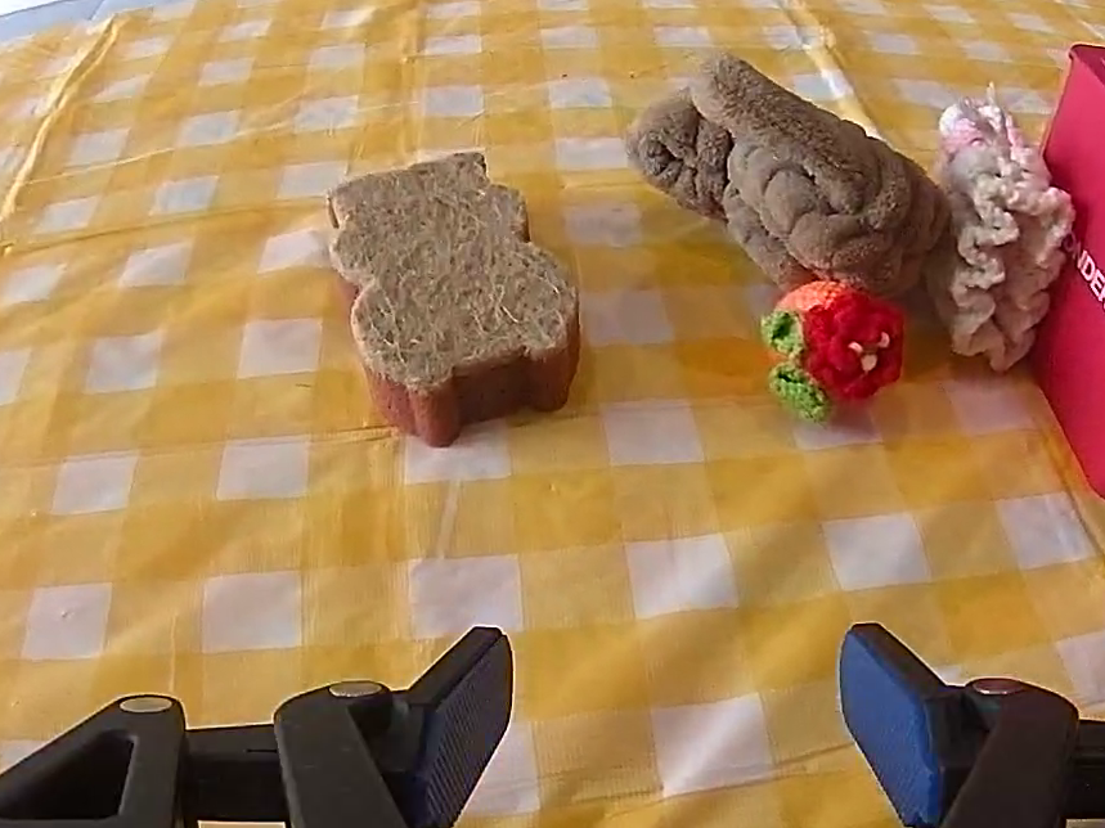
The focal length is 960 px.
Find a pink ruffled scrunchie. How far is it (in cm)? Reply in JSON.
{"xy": [1001, 251], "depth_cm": 32.5}
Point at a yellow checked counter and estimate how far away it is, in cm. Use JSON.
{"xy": [26, 460], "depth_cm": 29.3}
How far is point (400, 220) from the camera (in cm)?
34.2
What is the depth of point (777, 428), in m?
0.332
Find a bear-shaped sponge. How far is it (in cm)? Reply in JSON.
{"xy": [454, 289], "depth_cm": 31.9}
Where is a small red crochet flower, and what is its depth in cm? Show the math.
Pixel: (834, 345)
Opposite edges: (774, 366), (903, 316)
Span in pixels = √((903 - 774)² + (366 - 316)²) = 138 px
Actual span ≈ 4.6 cm
Distance from the camera = focal length × actual span / span in pixels = 960 × 4.6 / 138 = 32.0 cm
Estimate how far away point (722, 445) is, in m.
0.325
